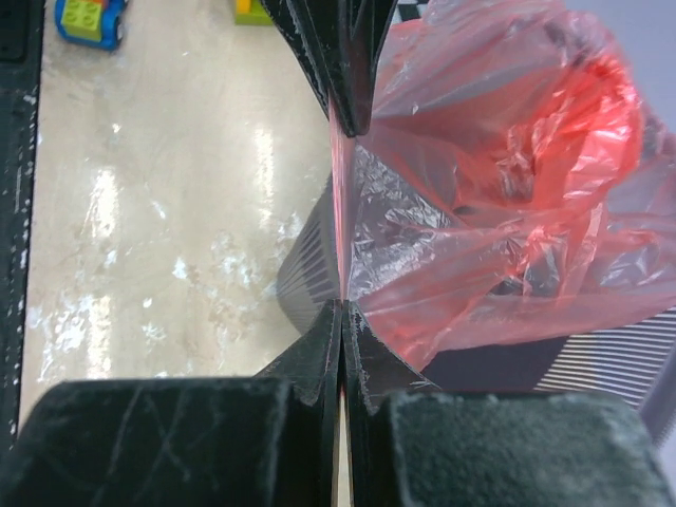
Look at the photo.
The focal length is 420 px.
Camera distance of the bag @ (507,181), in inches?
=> 9.5 inches
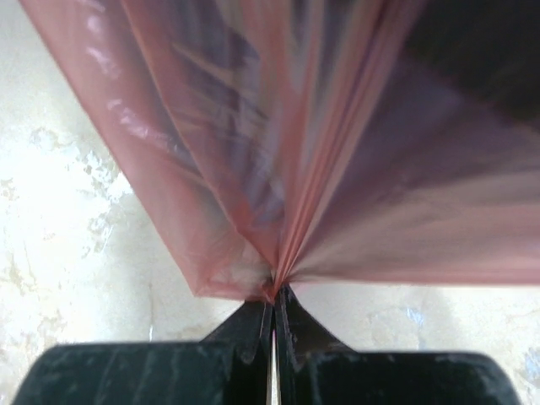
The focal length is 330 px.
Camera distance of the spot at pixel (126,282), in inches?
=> 10.1 inches
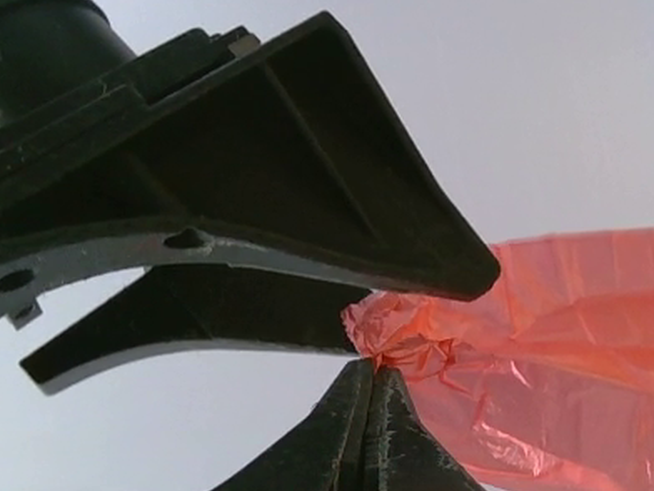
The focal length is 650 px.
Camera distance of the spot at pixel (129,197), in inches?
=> 5.6 inches
